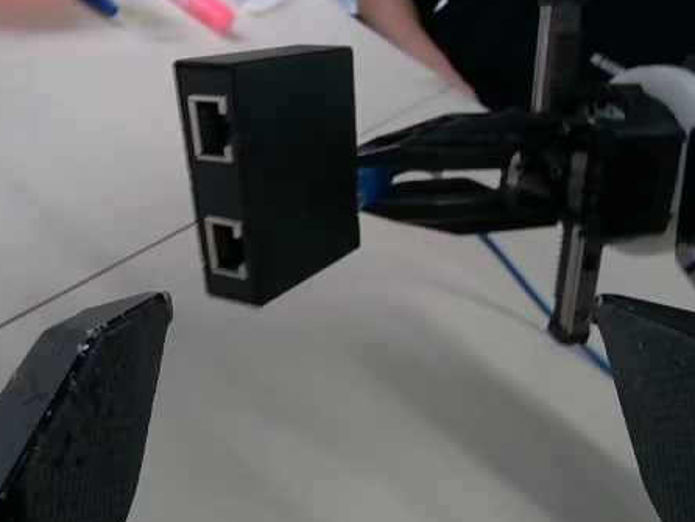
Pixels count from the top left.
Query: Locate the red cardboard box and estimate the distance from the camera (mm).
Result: not in this picture
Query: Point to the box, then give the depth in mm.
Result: x=273, y=167, 139mm
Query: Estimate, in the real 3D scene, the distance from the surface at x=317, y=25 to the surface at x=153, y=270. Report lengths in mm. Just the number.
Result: 452
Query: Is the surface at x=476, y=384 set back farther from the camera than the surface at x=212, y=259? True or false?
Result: true
